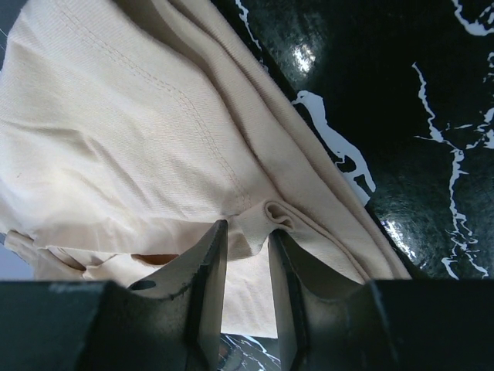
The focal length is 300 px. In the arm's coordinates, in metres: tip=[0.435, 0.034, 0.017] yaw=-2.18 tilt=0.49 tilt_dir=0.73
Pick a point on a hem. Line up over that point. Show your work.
Hem: at (262, 224)
Where the gripper would land: (246, 228)
Gap right in the picture ≈ 0.012 m
Gap up in the picture ≈ 0.016 m
Picture right, in the arm's axes = (cos(yaw), sin(yaw)) = (cos(-2.18), sin(-2.18)) = (-0.572, -0.820)
Picture up, in the arm's axes = (-sin(yaw), cos(yaw)) = (0.820, -0.572)
Move = gap right * picture right + gap up * picture up = 0.012 * (-0.572, -0.820) + 0.016 * (0.820, -0.572) = (0.006, -0.019) m
New position = tip + move = (0.435, 0.034) + (0.006, -0.019) = (0.441, 0.015) m
Length of the move = sqrt(0.006^2 + (-0.019)^2) = 0.01992 m
Lined up before the move (within 0.02 m)? 0.01992 < 0.02, so yes
